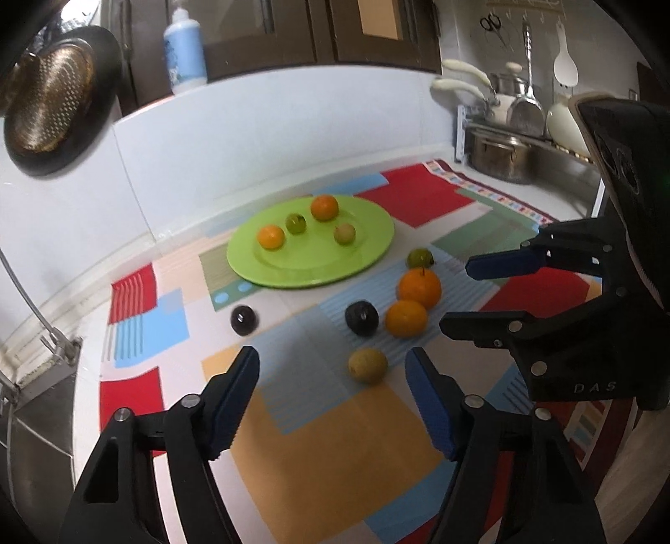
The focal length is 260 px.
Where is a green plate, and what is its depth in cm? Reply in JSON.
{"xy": [369, 251], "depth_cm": 28.0}
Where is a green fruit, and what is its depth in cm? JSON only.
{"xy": [420, 257], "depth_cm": 25.5}
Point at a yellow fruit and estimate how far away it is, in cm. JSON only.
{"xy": [367, 365], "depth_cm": 17.1}
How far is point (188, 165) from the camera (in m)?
0.306
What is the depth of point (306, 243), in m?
0.329
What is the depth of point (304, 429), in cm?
15.9
